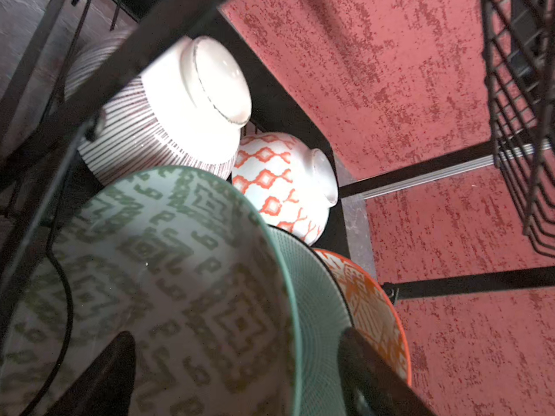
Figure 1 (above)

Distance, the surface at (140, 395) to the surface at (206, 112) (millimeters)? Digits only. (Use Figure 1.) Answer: 122
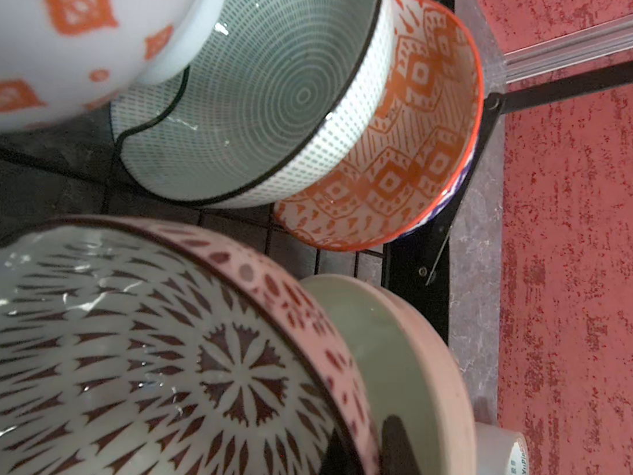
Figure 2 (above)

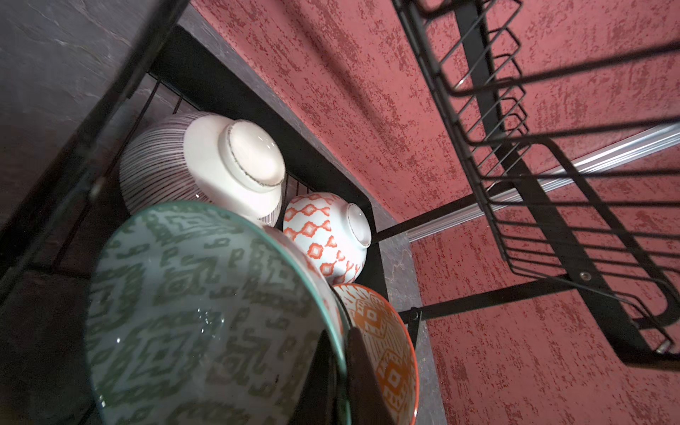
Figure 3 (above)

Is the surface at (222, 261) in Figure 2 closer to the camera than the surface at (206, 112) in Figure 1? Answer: yes
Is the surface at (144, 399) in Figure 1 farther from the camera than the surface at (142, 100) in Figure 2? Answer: no
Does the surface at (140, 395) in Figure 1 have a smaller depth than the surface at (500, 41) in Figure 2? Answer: yes
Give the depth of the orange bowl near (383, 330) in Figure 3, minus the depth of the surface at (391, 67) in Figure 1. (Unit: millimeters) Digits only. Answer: -283
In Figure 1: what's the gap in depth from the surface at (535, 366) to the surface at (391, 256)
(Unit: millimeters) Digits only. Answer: 166
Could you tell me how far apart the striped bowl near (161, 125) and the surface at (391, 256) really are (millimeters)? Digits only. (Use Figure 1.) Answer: 645
